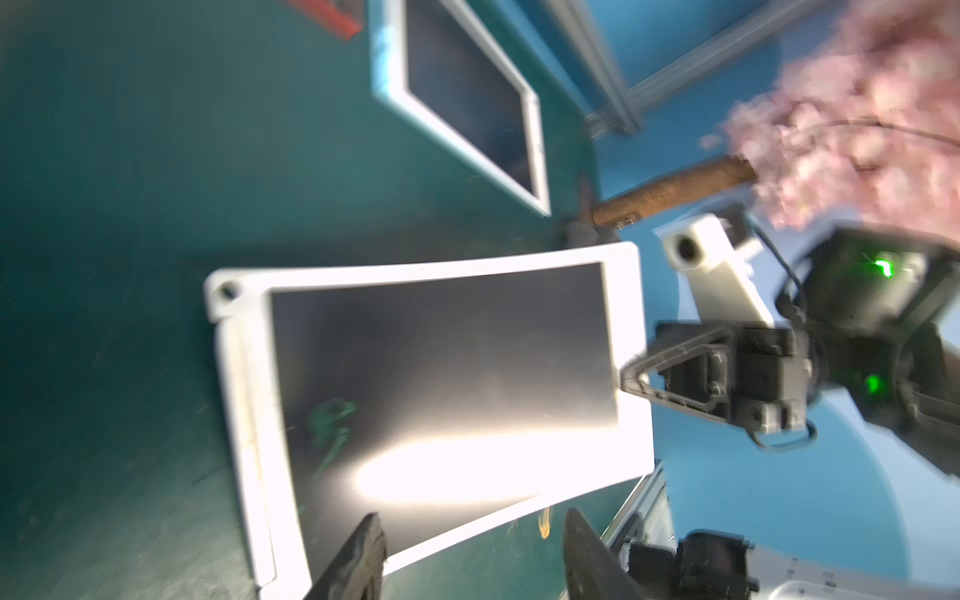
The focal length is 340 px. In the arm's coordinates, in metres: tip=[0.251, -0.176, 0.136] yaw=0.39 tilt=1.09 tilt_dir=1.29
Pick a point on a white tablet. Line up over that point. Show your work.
White tablet: pixel (425, 398)
Going straight down, the gripper lands at: (295, 483)
Error right in the image ~ 0.053 m
Error up in the image ~ 0.041 m
Image right, in the arm's axes = (cos(yaw), sin(yaw)) = (cos(0.39), sin(0.39)) = (0.925, 0.380)
Image up, in the arm's axes = (-sin(yaw), cos(yaw)) = (-0.380, 0.925)
Move = error right * image right + error up * image up = 0.053 * (0.925, 0.380) + 0.041 * (-0.380, 0.925) = (0.033, 0.058) m
Target = tip + move = (0.251, -0.176) + (0.033, 0.058) = (0.284, -0.118) m
Length of the move = sqrt(0.033**2 + 0.058**2) = 0.067 m
Already lined up (within 0.02 m)? 0.067 >= 0.02, so no
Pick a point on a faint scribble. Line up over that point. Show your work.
Faint scribble: pixel (331, 434)
Going straight down, the gripper lands at: (295, 483)
Error right in the image ~ 0.011 m
Error up in the image ~ 0.022 m
Image right, in the arm's axes = (cos(yaw), sin(yaw)) = (cos(0.39), sin(0.39)) = (0.925, 0.380)
Image up, in the arm's axes = (-sin(yaw), cos(yaw)) = (-0.380, 0.925)
Move = error right * image right + error up * image up = 0.011 * (0.925, 0.380) + 0.022 * (-0.380, 0.925) = (0.002, 0.025) m
Target = tip + move = (0.251, -0.176) + (0.002, 0.025) = (0.253, -0.151) m
Length of the move = sqrt(0.002**2 + 0.025**2) = 0.025 m
Already lined up (within 0.02 m)? 0.025 >= 0.02, so no
